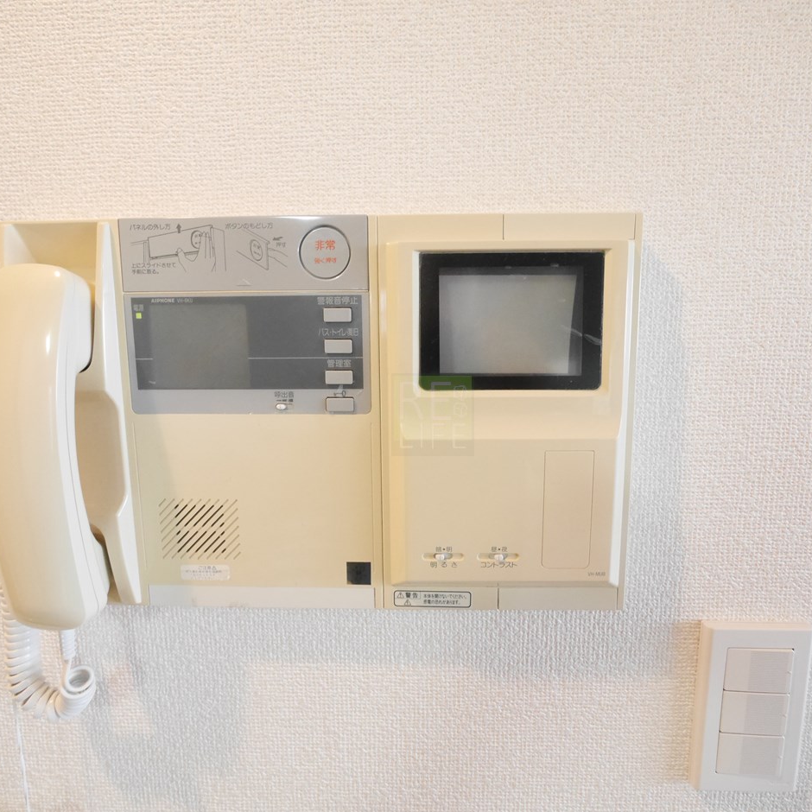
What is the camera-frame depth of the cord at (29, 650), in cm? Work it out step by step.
Opposite edges: (2, 596), (77, 715)
Actual size parallel to the image plane ≈ 8.5 cm
Apparent size = sqrt((77 - 2)^2 + (715 - 596)^2) = 141 px
Focal length ≈ 450 px
Depth = focal length * actual size / apparent size = 450 * 8.5 / 141 = 27.1 cm
